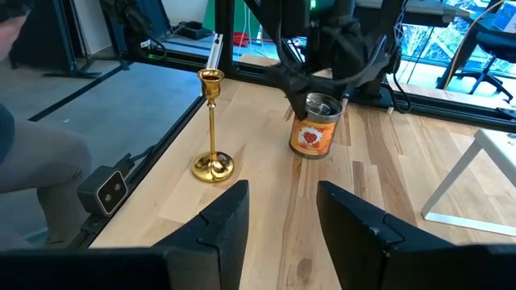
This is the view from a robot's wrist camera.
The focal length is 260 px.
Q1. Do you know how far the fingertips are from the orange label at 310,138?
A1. Estimated at 33.3 centimeters.

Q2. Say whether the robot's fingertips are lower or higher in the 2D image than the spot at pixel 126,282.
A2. In the 2D image, the robot's fingertips appear higher than the spot at pixel 126,282.

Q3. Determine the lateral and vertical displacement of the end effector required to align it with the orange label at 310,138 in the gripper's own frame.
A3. The sideways and vertical offset from the gripper's axis to the orange label at 310,138 is 6.8 centimeters right and 8.6 centimeters down.

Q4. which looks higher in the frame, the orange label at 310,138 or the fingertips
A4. In the frame, the orange label at 310,138 appears higher than the fingertips.

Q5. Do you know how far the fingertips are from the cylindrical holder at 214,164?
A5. Estimated at 31.0 centimeters.

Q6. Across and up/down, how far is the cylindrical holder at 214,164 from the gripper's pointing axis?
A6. Move the gripper 8.7 centimeters left and 11.6 centimeters down.

